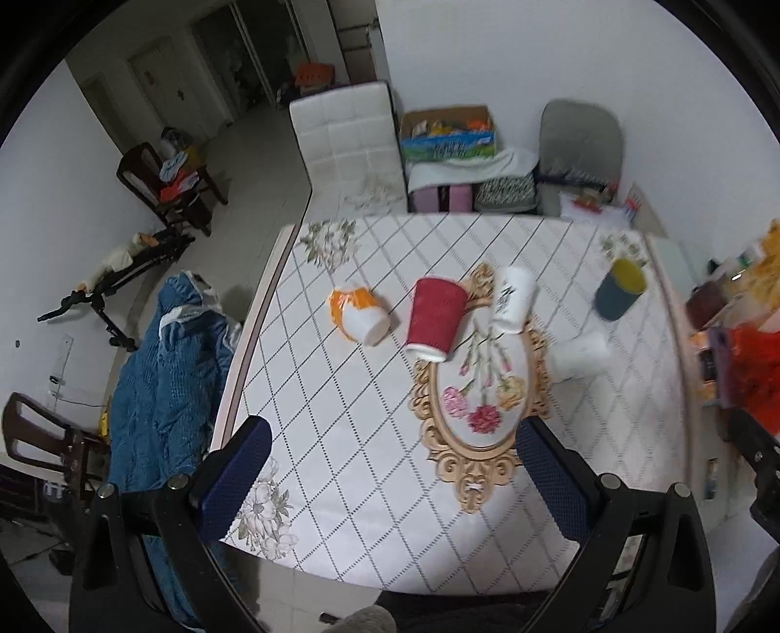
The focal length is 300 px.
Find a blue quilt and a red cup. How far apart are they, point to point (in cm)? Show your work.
Blue quilt: pixel (166, 380), depth ≈ 77.4 cm
Red cup: pixel (435, 314), depth ≈ 43.1 cm
Difference across the image ≈ 83.4 cm
Depth difference = 77.4 - 43.1 = 34.3 cm
Total distance = √(difference across the image² + depth difference²) = √(83.4² + 34.3²) = 90.2 cm
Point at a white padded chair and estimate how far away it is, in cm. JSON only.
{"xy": [351, 141], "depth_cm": 103.5}
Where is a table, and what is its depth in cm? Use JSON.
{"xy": [341, 438], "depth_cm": 43.5}
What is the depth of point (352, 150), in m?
1.065
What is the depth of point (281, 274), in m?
0.609
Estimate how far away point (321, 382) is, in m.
0.482
